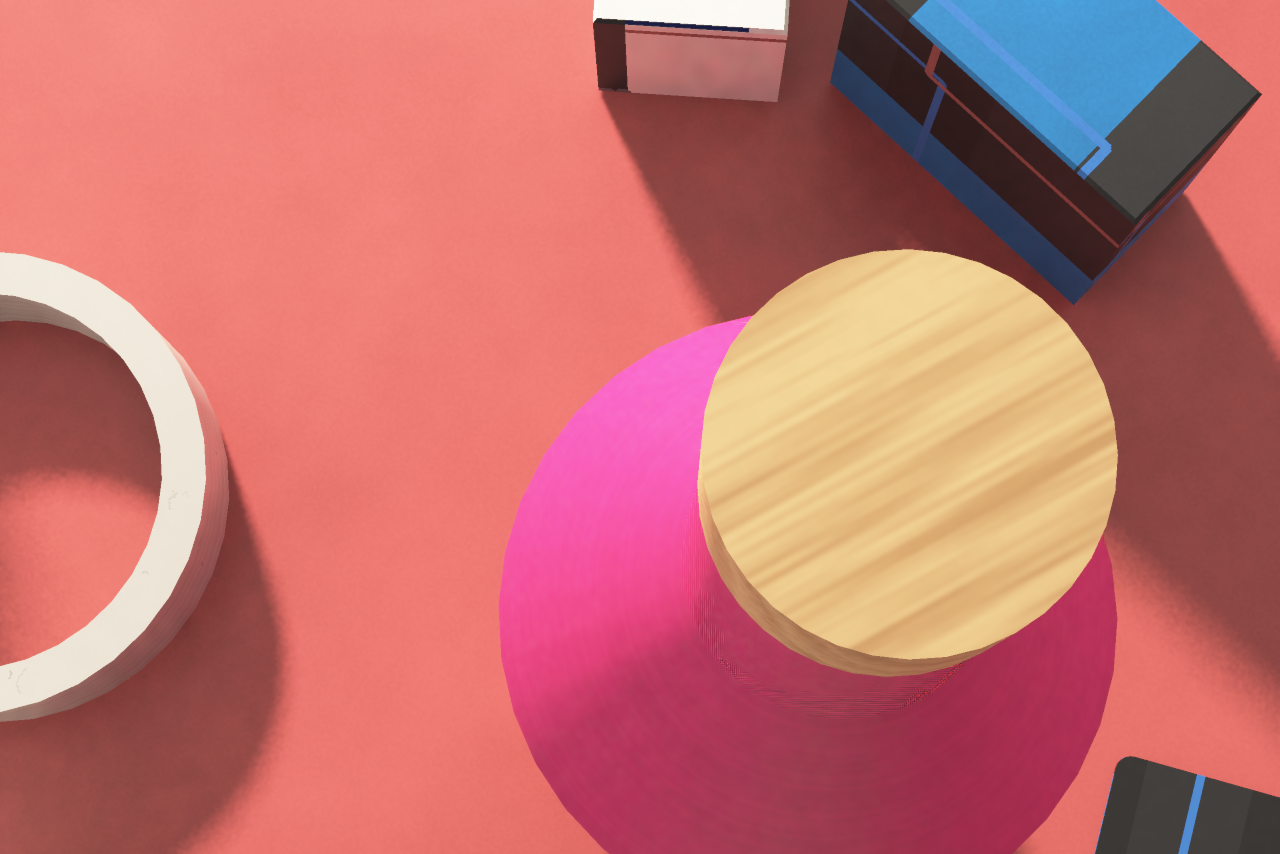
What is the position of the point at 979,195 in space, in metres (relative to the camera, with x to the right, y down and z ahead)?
(0.071, -0.048, 0.462)

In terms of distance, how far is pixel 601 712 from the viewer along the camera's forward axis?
249 millimetres

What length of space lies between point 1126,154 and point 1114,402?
73 mm

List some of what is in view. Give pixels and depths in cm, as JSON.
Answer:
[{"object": "bottle", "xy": [842, 549], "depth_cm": 15.9}]

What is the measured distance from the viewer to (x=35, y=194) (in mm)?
478

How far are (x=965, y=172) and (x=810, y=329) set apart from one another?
0.304 metres

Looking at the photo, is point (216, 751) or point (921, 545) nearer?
point (921, 545)

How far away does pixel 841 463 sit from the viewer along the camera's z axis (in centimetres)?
16.0

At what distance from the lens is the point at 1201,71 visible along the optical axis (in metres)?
0.414

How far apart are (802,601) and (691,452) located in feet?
0.248

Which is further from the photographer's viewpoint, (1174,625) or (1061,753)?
(1174,625)

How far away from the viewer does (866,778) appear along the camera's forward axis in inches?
9.13

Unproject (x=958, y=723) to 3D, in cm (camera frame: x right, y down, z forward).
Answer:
(3.3, 3.1, 23.0)

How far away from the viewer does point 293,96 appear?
481 mm

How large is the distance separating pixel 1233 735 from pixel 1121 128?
0.130m

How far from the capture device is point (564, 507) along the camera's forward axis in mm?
260

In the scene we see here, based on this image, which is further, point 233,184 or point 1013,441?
point 233,184

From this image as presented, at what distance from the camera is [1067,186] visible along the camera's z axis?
420 mm
